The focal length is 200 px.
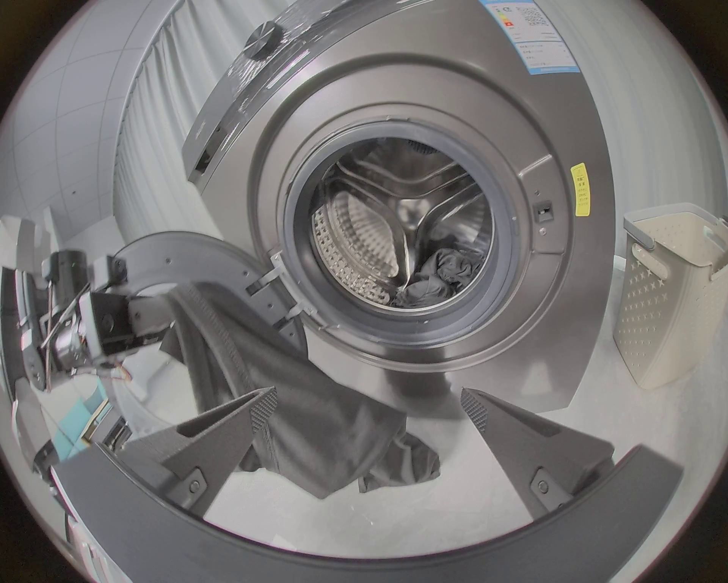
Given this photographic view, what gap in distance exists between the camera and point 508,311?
0.756ft

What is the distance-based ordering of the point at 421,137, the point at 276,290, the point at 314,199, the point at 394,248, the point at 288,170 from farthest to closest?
the point at 394,248
the point at 276,290
the point at 314,199
the point at 288,170
the point at 421,137

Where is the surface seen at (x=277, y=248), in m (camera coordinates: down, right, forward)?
(-0.073, -0.152, 0.320)

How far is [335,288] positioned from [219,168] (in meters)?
0.304

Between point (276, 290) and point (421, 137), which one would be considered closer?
point (421, 137)

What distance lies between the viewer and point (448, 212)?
0.449 meters

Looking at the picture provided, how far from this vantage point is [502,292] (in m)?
0.221

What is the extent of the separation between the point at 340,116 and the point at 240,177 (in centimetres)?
18.3

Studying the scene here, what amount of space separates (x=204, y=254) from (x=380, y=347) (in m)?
0.343

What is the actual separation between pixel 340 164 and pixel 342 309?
1.290ft

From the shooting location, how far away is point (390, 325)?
1.190 ft

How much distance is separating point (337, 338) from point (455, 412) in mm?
336

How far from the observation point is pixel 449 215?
45.6cm

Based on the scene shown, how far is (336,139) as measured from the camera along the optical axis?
18.7 centimetres

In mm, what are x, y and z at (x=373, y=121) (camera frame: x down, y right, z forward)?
(-178, 8, 167)

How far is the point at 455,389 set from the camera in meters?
0.351

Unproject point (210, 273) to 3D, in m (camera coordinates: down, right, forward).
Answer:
(-0.029, -0.244, 0.261)

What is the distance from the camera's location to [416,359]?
1.136ft

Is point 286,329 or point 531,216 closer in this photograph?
point 531,216

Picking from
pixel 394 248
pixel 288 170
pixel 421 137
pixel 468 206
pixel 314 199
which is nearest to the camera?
pixel 421 137

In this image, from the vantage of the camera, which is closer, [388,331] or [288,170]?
[288,170]

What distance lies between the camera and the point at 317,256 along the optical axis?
0.361 metres

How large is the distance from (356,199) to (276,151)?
32.4cm
